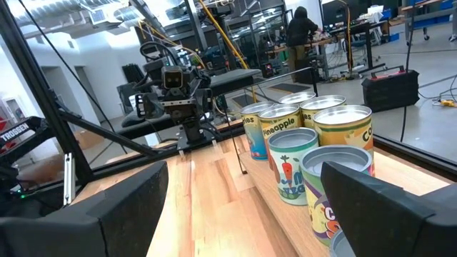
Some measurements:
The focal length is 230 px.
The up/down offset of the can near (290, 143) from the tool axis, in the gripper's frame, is 0.07 m down.
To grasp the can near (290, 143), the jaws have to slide right.
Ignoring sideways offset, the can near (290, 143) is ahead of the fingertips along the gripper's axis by 0.18 m.
